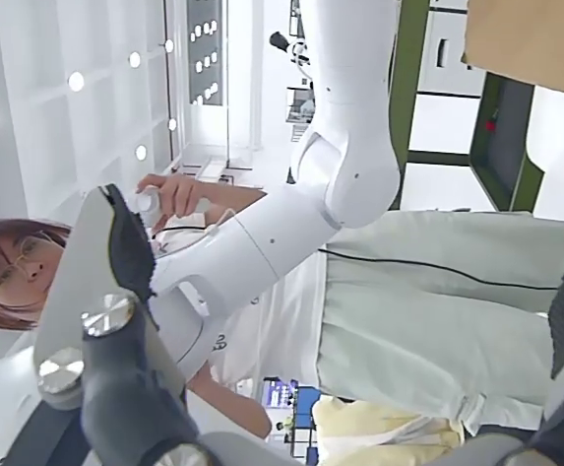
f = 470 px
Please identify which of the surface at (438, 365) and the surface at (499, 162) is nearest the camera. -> Of the surface at (499, 162) and the surface at (438, 365), the one nearer the lens is the surface at (438, 365).
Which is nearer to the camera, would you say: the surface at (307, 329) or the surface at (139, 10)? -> Checking the surface at (307, 329) against the surface at (139, 10), the one with less depth is the surface at (307, 329).
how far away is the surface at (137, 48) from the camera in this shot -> The surface at (137, 48) is at a depth of 23 feet.
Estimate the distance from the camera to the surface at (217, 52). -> Relative to the camera, the surface at (217, 52) sits at a depth of 24 feet.
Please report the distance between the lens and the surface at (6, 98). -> The camera is separated from the surface at (6, 98) by 17 feet.
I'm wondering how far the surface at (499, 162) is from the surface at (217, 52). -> The distance separating the surface at (217, 52) and the surface at (499, 162) is roughly 23 feet.
